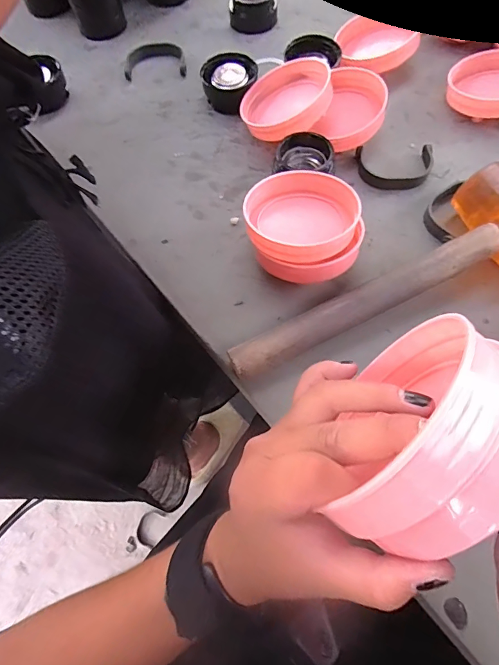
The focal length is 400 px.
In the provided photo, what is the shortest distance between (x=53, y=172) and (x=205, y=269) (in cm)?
15.1

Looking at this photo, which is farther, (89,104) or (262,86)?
(89,104)

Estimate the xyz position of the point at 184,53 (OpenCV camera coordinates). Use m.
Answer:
(-0.078, -0.335, 0.480)

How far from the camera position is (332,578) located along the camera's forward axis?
15.5cm

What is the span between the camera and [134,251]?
1.237 feet

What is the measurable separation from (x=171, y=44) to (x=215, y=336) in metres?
0.383

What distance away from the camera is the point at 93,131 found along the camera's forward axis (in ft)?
1.467

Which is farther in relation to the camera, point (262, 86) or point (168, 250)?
point (262, 86)

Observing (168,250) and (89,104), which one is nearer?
(168,250)

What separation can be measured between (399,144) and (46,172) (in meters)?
0.350

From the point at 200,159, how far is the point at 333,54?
0.621ft

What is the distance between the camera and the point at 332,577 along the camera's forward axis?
0.510 ft

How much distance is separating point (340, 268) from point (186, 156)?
0.724 feet

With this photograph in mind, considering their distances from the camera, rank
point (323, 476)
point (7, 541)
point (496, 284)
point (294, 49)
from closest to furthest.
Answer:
point (323, 476) → point (496, 284) → point (294, 49) → point (7, 541)

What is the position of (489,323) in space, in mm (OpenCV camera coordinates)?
(204, -7, 340)

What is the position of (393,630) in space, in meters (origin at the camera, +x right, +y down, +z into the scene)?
(0.141, 0.291, 0.390)

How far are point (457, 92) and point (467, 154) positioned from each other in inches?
3.09

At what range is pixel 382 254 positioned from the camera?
14.82 inches

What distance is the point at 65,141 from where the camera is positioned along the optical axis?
442 mm

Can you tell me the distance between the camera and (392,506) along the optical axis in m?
0.126

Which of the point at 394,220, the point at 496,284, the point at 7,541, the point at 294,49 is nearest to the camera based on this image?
the point at 496,284

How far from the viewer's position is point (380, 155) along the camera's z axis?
0.418m

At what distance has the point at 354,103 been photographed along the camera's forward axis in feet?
1.412
